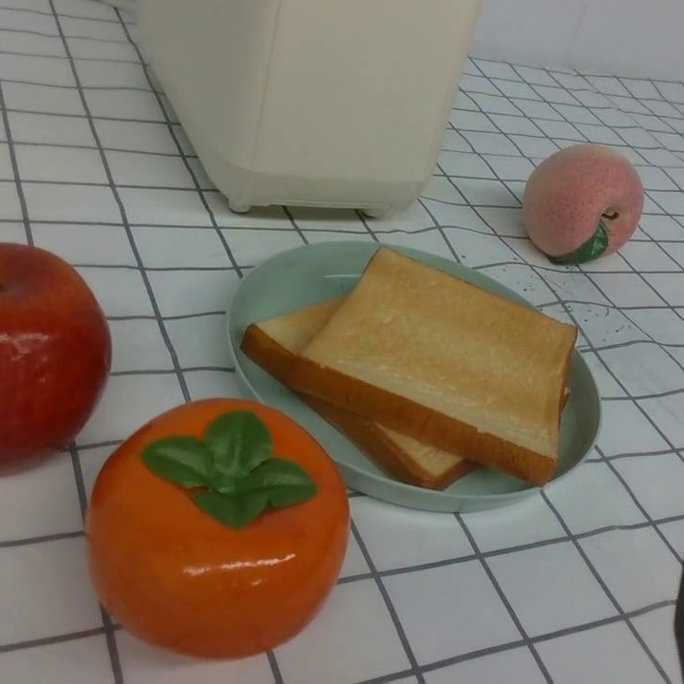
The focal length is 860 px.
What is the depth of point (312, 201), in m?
0.487
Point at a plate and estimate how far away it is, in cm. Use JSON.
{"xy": [312, 274], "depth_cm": 45.2}
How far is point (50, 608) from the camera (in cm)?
27.3
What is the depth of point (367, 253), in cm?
47.4
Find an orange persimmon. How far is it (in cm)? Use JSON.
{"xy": [218, 514], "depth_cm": 25.1}
